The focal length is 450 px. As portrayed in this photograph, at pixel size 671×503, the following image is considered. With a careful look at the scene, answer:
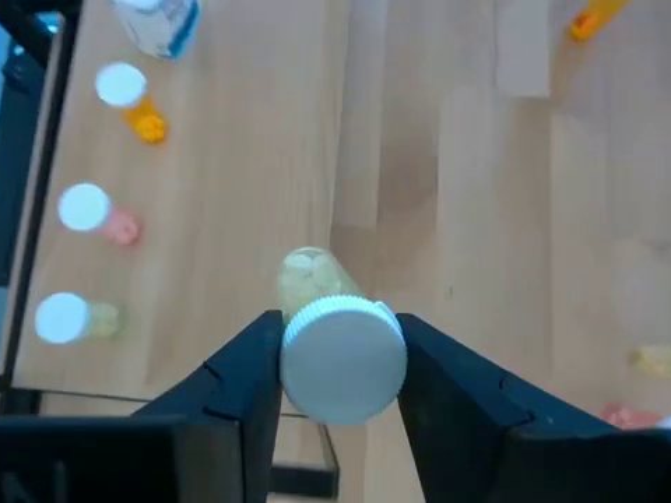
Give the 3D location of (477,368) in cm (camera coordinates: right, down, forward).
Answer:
(2.3, 1.9, 7.6)

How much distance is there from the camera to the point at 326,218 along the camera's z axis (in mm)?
312

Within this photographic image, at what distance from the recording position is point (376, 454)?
1.090 ft

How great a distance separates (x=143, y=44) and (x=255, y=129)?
0.098m

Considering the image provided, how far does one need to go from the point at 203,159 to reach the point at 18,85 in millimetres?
615

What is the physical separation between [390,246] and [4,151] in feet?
2.232

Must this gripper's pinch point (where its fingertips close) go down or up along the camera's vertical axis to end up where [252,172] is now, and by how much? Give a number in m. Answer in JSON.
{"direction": "up", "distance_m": 0.075}

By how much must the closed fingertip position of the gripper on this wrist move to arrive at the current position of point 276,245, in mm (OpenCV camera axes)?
(-42, -24, 196)

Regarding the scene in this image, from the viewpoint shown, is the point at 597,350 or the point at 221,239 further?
the point at 597,350

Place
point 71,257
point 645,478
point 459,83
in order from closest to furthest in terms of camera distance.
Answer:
point 645,478 → point 71,257 → point 459,83

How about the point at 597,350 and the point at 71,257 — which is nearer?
the point at 71,257

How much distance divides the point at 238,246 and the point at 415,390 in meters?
0.231

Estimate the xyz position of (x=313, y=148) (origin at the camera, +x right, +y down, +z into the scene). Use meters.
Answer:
(-0.016, -0.073, 0.320)

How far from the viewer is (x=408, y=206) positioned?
36.8 centimetres

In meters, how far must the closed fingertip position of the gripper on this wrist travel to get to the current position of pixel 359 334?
0.009

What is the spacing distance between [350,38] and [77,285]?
0.294m

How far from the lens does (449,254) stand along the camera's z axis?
36.5 centimetres

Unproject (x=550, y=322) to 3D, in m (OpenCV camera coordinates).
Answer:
(0.166, 0.055, 0.363)

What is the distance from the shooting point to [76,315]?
0.230 m

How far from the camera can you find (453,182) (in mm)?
376

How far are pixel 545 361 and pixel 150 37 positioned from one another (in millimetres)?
372

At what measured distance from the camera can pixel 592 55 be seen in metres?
0.408

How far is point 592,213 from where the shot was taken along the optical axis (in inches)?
15.06

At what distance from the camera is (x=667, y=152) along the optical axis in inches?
15.68

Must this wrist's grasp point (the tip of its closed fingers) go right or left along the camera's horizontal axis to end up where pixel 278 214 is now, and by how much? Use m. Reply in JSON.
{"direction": "left", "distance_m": 0.041}

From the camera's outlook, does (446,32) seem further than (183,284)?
Yes

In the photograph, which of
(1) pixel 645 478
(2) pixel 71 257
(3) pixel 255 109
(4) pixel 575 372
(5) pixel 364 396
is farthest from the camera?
(4) pixel 575 372
